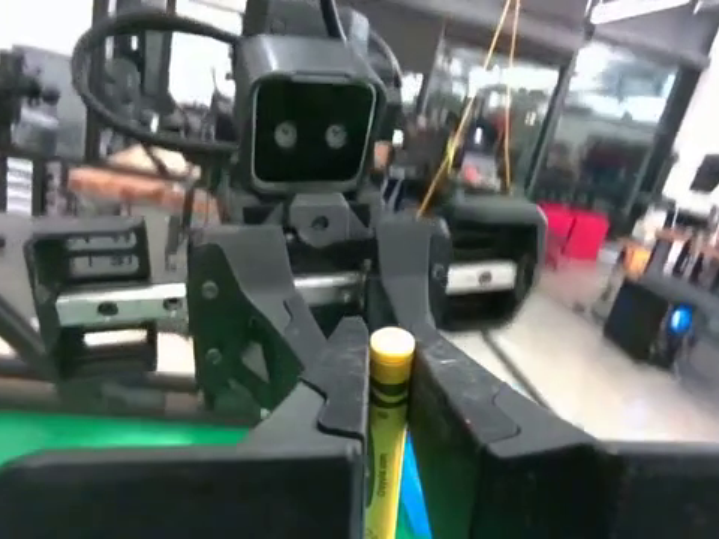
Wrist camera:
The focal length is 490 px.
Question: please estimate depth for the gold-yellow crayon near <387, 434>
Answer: 9.6 centimeters.

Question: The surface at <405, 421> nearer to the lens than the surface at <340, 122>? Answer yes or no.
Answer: Yes.

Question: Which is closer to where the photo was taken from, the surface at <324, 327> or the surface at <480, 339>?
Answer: The surface at <324, 327>.

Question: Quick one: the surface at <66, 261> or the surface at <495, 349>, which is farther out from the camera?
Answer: The surface at <495, 349>.

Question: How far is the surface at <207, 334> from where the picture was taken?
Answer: 15.7 centimeters.

